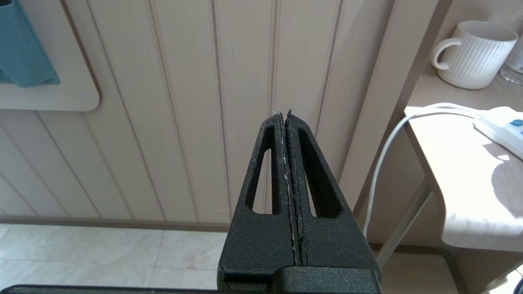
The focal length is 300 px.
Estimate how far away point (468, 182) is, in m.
0.386
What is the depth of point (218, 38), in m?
0.536
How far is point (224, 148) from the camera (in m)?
0.739
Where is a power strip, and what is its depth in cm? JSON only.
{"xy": [500, 124], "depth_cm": 46.5}
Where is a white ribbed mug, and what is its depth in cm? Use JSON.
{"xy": [481, 43], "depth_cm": 53.2}
